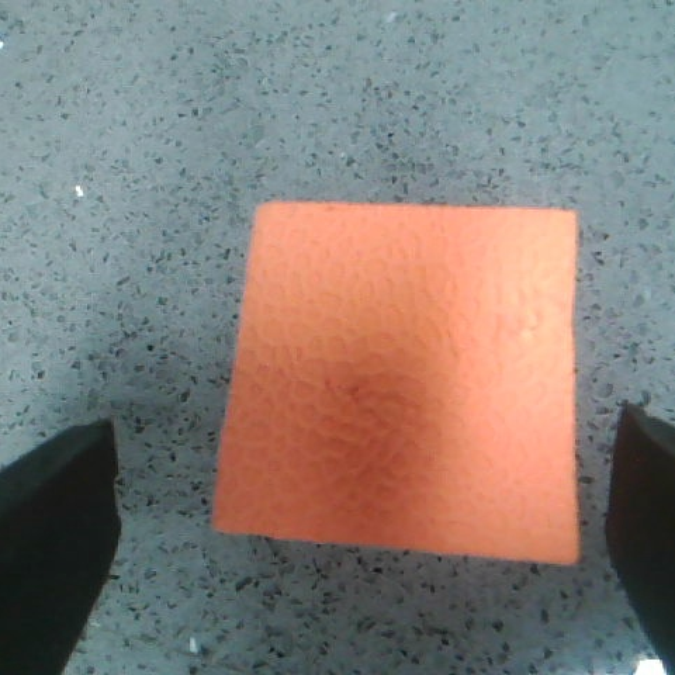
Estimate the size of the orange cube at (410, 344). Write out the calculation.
Physical size ≈ 5.8 cm
Endpoints: (394, 546), (422, 206)
Size in the image = √((422 − 394)² + (546 − 206)²) = 341 px
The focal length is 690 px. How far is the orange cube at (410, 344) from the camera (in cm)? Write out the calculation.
Distance from the camera = focal length × physical size / size in the image = 690 × 5.8 / 341 = 11.7 cm
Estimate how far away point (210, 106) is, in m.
0.209
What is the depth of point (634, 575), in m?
0.093
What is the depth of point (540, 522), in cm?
10.8
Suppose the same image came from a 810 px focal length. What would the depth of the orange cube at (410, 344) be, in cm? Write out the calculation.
Distance from the camera = focal length × physical size / size in the image = 810 × 5.8 / 341 = 13.8 cm
